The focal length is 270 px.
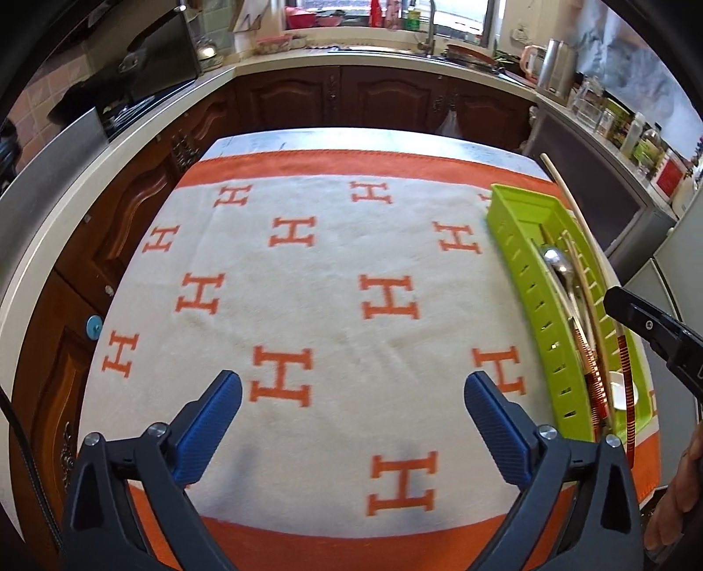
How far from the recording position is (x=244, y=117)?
2.446ft

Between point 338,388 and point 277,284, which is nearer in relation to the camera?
point 338,388

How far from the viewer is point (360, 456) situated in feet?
0.524

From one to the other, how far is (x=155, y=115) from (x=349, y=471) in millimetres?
611

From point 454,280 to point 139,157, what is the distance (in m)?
0.538

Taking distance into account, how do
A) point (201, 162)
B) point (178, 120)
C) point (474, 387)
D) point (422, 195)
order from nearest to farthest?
point (474, 387), point (422, 195), point (201, 162), point (178, 120)

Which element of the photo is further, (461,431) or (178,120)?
(178,120)

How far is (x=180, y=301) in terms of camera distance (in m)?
0.220

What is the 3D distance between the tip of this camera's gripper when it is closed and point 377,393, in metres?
0.066

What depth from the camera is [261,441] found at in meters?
0.162

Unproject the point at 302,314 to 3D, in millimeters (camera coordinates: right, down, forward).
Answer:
(-38, 13, 217)

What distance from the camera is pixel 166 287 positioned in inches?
9.00

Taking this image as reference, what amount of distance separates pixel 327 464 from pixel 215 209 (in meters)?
0.297

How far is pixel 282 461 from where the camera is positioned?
0.510 ft

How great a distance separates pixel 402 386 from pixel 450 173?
0.309 meters

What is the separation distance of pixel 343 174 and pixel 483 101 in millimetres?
808

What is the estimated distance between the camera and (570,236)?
0.807 ft

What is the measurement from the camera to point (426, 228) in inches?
10.87

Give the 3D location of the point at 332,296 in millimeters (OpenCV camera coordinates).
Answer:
(-14, -1, 227)

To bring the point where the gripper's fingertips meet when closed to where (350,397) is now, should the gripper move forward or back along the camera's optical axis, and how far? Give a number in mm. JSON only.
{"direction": "forward", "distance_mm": 52}

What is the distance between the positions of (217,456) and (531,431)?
19.0 centimetres

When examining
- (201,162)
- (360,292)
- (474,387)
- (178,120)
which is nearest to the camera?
(474,387)

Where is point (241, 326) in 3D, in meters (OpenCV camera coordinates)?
(-0.089, 0.023, 0.209)

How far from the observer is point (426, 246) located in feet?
0.856

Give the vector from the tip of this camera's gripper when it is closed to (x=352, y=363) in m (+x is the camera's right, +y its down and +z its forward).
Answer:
(0.002, 0.014, 0.065)

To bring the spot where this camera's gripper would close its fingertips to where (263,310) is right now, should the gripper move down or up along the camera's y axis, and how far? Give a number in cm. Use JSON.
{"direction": "up", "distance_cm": 2.4}

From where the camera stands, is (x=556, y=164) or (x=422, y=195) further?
(x=556, y=164)
